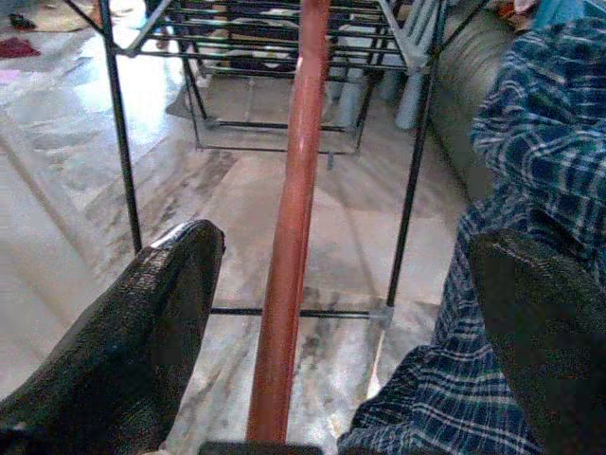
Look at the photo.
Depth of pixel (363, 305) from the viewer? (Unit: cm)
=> Maybe 97.0 cm.
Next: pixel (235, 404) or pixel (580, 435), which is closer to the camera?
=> Pixel (580, 435), it seems.
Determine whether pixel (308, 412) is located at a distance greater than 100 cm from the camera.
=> no
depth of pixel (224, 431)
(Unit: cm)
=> Around 75.4 cm.
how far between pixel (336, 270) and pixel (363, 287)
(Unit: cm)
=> They're about 8.4 cm apart.
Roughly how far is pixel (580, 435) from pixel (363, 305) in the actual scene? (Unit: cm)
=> Around 92.4 cm, point to point.
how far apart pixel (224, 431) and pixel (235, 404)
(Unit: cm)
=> My estimate is 5.3 cm.
